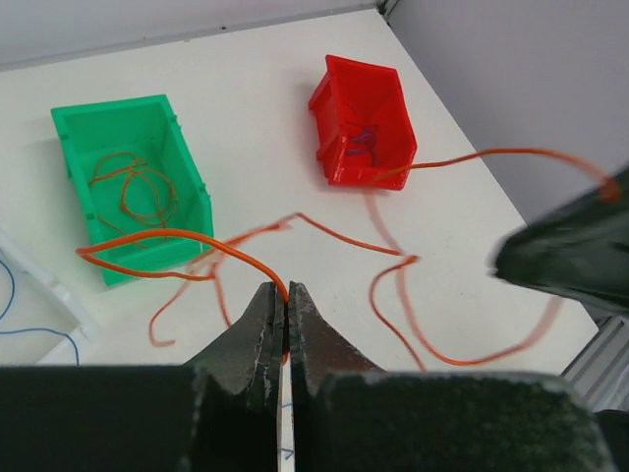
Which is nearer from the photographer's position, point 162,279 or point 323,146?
point 162,279

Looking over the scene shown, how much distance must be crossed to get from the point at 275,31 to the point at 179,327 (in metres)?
0.496

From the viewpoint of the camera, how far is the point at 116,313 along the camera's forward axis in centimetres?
43.9

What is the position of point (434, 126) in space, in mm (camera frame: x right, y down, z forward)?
(209, -191, 758)

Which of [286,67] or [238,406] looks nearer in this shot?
[238,406]

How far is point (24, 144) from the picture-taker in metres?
0.463

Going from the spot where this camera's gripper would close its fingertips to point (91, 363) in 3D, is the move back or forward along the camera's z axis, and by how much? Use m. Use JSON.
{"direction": "forward", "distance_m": 0.264}

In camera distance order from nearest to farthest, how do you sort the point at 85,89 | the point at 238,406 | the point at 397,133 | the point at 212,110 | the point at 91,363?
the point at 238,406
the point at 91,363
the point at 85,89
the point at 212,110
the point at 397,133

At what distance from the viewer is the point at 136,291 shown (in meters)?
0.455

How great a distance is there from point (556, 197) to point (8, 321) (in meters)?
0.822

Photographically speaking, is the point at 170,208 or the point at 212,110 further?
the point at 212,110

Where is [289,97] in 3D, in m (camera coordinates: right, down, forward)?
(-0.039, -0.209, 0.648)

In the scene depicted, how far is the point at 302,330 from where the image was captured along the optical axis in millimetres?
97

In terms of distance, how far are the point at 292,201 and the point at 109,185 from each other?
230 mm

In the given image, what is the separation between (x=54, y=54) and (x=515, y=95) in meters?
0.715

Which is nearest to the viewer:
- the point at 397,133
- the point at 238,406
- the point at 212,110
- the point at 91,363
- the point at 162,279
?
the point at 238,406

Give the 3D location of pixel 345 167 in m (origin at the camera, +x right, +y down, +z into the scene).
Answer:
(0.040, -0.092, 0.578)

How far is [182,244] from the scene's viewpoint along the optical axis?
0.448 metres

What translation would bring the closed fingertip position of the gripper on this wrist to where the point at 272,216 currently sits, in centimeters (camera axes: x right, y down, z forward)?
(-4.6, -4.5, 41.0)

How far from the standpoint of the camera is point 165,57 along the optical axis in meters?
0.585

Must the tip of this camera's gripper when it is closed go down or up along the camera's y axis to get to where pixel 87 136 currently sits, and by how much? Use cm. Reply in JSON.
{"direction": "up", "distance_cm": 13.0}

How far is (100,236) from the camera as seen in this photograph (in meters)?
0.390

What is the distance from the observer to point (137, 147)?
1.671 ft

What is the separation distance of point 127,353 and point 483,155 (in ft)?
2.316

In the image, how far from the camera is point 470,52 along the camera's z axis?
786mm

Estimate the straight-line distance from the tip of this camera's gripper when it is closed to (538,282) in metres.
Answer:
0.088

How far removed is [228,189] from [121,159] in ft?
0.437
